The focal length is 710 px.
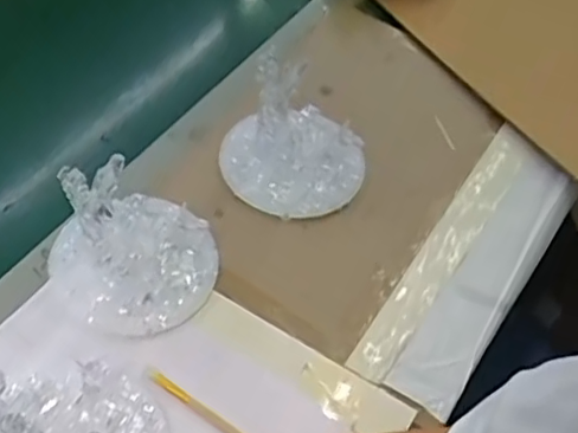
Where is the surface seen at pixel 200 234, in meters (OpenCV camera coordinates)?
(-0.071, 0.015, 0.569)

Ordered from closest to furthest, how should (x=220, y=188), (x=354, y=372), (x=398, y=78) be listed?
(x=354, y=372) < (x=220, y=188) < (x=398, y=78)

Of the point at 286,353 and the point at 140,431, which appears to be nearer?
the point at 140,431

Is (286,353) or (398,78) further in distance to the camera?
(398,78)

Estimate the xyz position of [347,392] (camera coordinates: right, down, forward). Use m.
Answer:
(0.043, 0.129, 0.519)

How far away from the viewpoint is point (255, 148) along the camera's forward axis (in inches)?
25.24

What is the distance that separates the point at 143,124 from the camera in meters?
0.685

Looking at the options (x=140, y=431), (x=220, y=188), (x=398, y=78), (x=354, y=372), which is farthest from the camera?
(x=398, y=78)

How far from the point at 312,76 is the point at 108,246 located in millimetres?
288

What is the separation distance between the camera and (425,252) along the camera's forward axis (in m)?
0.611

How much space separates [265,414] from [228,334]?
0.071m

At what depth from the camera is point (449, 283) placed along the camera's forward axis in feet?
1.967

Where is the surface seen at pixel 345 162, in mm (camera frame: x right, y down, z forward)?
(51, -48, 644)

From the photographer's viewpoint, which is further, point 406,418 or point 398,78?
point 398,78

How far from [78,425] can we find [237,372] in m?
0.117

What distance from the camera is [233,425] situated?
0.496 meters

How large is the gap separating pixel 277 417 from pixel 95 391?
130 millimetres

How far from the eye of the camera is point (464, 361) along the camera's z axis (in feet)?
1.773

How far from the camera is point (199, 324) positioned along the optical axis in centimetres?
54.1

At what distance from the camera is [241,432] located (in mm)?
494

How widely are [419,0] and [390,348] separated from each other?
1.437ft

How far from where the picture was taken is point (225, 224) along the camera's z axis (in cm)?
60.7

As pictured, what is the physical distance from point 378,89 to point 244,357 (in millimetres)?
345
